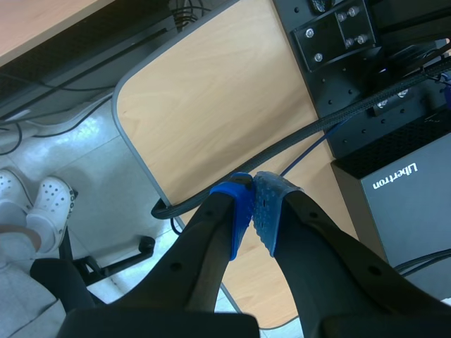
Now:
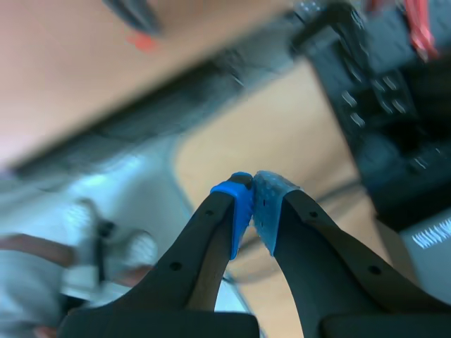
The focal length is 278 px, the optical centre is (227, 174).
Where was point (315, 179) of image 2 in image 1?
[270, 123]
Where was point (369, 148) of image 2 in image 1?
[327, 87]
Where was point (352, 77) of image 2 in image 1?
[311, 5]
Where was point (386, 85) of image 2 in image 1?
[346, 12]
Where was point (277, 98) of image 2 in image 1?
[227, 28]
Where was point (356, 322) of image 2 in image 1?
on the gripper
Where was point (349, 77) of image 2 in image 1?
[306, 4]
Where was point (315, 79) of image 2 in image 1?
[269, 6]
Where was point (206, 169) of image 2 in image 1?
[149, 113]
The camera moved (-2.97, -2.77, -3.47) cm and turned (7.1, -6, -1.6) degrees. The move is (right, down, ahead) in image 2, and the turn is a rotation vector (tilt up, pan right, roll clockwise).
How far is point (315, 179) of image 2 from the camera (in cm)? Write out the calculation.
In image 1: (270, 123)
Lens distortion: small
Without the rotation = (270, 123) rotated by (-7.1, 6, 1.6) degrees = (301, 159)
Shift in y = 159 − 179 = -20 px
Pixels from centre = 159 − 174 = -15 px
Depth = (focal length × move down − pixels from centre × move ahead) ÷ shift = (278 × (-2.77) − (-15) × (-3.47)) ÷ (-20) = (-770.06 − 52.05) ÷ (-20) = -822.11 ÷ (-20) = 41.1 cm
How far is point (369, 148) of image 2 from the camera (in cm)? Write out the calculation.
In image 1: (327, 87)
Lens distortion: small
Without the rotation = (327, 87) rotated by (-7.1, 6, 1.6) degrees = (360, 124)
Shift in y = 124 − 148 = -24 px
Pixels from centre = 124 − 174 = -50 px
Depth = (focal length × move down − pixels from centre × move ahead) ÷ shift = (278 × (-2.77) − (-50) × (-3.47)) ÷ (-24) = (-770.06 − 173.5) ÷ (-24) = -943.56 ÷ (-24) = 39.3 cm
